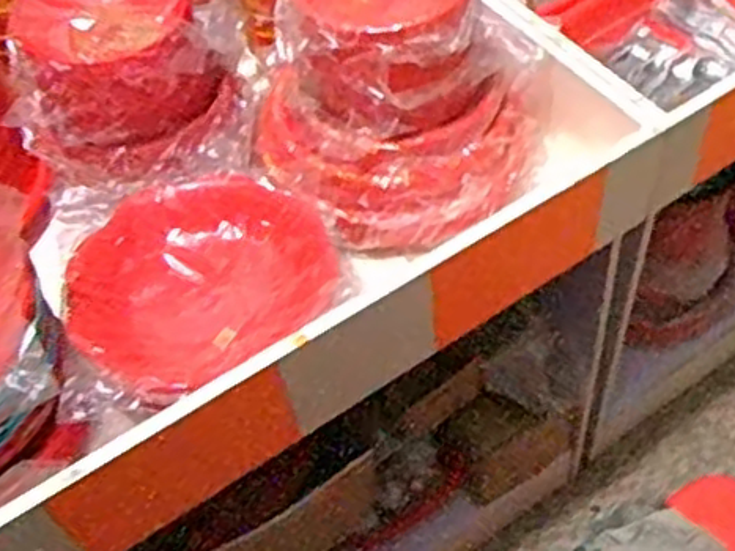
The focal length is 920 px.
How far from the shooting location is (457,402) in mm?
1305

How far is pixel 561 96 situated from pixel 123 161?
0.495m

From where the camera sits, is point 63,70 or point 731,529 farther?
point 731,529

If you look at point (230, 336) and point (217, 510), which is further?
point (217, 510)

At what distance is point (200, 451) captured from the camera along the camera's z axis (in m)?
0.851

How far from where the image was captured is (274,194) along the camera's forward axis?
3.260 ft

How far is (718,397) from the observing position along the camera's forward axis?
1667 mm

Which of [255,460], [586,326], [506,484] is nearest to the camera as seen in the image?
[255,460]

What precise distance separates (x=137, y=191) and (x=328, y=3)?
28.8 cm

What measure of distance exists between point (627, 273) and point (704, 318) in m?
0.503

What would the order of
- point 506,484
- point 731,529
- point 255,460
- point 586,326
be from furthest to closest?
1. point 506,484
2. point 586,326
3. point 731,529
4. point 255,460

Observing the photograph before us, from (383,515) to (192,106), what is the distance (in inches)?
26.82

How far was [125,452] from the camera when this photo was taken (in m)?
0.791

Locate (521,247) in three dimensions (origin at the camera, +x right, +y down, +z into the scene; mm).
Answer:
(159, -28, 944)

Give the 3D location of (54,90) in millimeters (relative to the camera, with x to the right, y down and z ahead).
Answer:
(-315, -186, 943)

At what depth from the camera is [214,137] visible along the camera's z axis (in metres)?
1.027

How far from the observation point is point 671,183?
1050 mm

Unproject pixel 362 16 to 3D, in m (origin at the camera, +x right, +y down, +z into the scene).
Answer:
(-0.004, -0.248, 0.884)

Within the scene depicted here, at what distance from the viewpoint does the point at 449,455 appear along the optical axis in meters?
1.355

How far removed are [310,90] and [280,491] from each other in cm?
48.6

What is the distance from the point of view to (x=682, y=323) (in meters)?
1.574

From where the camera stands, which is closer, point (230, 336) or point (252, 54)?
point (230, 336)

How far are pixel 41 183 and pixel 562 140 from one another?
0.593 meters
